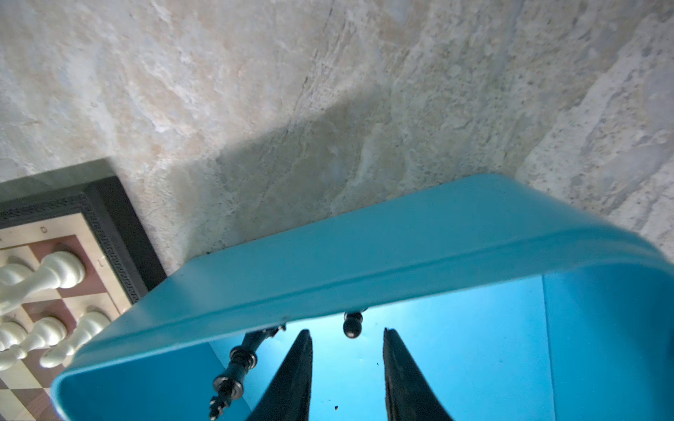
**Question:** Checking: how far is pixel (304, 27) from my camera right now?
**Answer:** About 9 cm

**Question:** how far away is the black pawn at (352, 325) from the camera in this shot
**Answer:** About 10 cm

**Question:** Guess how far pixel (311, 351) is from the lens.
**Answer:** About 8 cm

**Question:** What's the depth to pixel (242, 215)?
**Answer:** About 12 cm

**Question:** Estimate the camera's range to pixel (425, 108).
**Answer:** About 9 cm

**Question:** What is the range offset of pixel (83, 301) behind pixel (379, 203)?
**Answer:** About 2 cm

